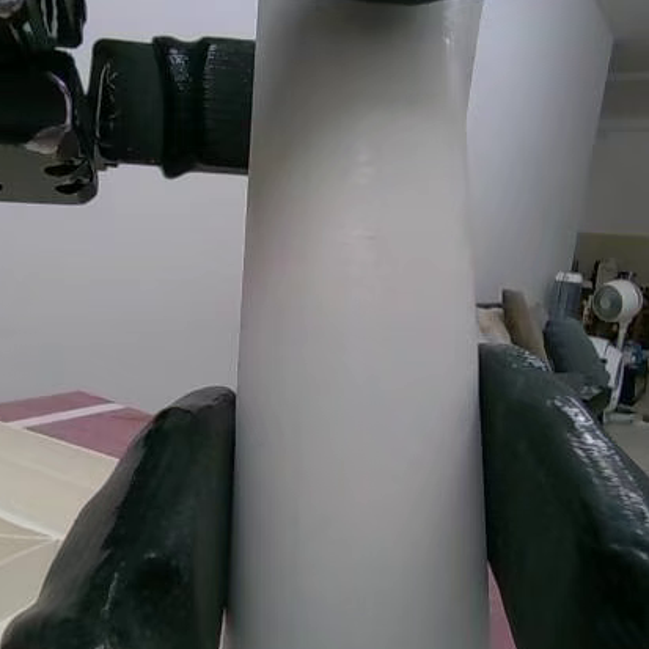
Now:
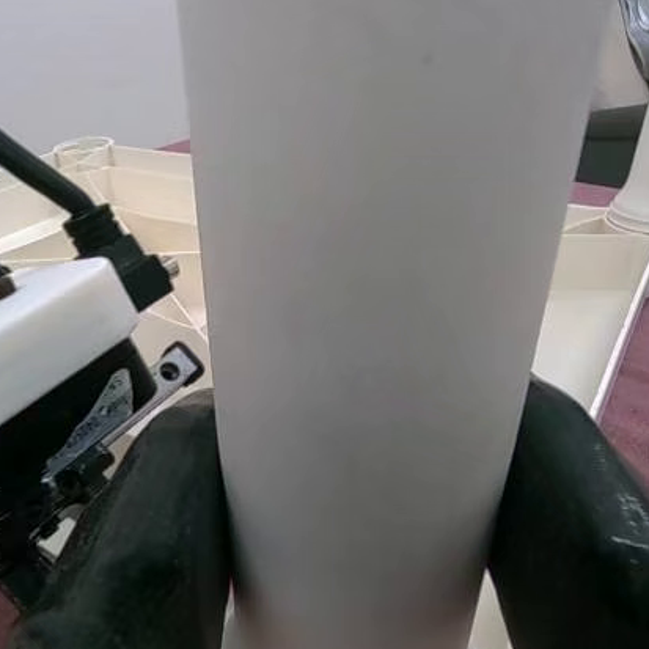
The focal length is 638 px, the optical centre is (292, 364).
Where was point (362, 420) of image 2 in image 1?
out of view
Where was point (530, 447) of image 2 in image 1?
on the gripper
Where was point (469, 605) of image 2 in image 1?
on the gripper
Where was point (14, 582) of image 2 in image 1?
out of view
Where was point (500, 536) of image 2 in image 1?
on the gripper
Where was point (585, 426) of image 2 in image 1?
on the gripper
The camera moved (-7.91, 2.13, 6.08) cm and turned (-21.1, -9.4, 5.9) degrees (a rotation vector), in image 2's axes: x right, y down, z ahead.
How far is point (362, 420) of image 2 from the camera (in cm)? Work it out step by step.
Same point in image 1: out of view, so can't triangulate
Depth by eye ≈ 6.2 cm
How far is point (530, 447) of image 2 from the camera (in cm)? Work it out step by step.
Same point in image 1: it moves with the camera, so can't triangulate
Depth by eye ≈ 7.1 cm
